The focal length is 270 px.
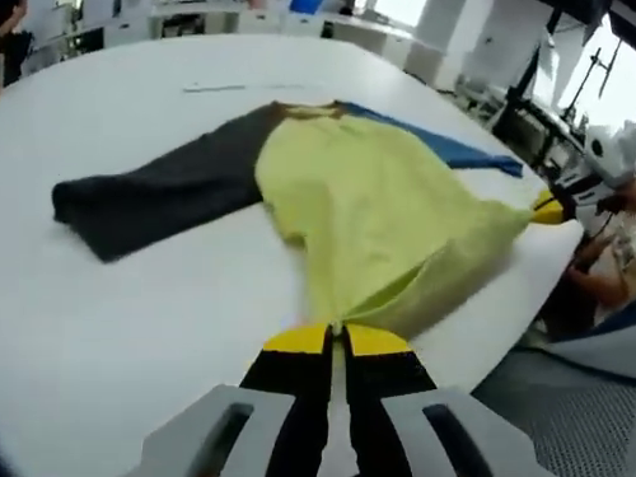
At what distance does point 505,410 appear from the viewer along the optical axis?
0.497 feet

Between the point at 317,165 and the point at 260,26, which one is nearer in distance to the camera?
the point at 317,165

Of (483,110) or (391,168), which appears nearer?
(391,168)

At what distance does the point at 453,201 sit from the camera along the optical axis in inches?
12.22

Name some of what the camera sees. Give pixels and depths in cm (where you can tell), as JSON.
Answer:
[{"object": "thin line marking", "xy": [241, 87], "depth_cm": 45.0}, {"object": "white table", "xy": [70, 331]}, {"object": "blue sleeve", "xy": [452, 146], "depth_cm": 44.9}, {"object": "dark grey sleeve", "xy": [159, 191], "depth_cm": 24.9}]

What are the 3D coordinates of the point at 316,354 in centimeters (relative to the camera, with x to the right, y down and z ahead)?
(-0.1, 4.2, 9.1)

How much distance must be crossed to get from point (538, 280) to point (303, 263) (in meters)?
0.314

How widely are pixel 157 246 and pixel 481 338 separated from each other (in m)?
0.323

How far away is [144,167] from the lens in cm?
26.7

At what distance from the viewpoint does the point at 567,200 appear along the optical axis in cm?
22.6

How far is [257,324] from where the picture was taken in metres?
0.202

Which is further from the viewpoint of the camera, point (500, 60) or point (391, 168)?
point (500, 60)

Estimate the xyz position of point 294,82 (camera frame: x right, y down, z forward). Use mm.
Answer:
(-55, -332, 507)

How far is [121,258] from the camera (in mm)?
207

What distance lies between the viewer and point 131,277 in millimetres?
202

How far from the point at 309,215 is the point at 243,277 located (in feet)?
0.289

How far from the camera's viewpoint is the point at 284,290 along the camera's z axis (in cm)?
22.5

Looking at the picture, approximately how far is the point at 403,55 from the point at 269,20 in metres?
1.640
